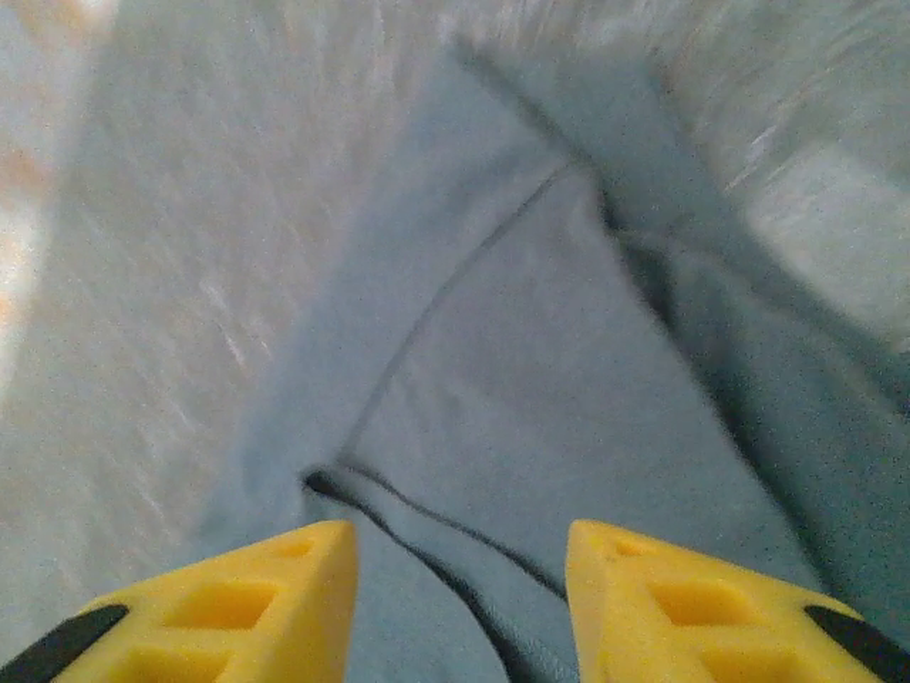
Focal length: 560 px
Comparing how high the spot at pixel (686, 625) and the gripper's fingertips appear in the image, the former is lower.
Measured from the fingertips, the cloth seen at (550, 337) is 0.093 metres away.
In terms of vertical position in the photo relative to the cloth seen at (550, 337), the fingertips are further down.
